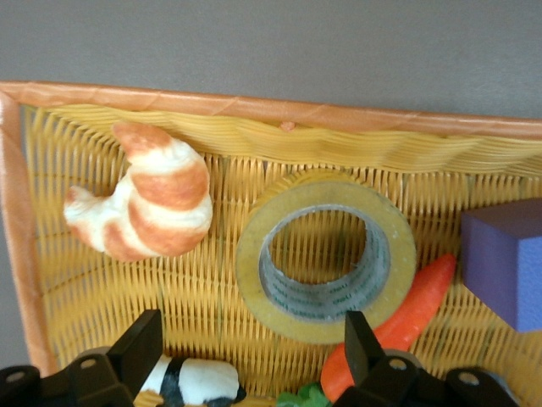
Suppose the croissant gets bumped leftward in the photo. Does that move it toward the centre? Format: JSON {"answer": "no"}
To back away from the croissant, should the gripper move toward the right or left side of the image? Format: JSON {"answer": "right"}
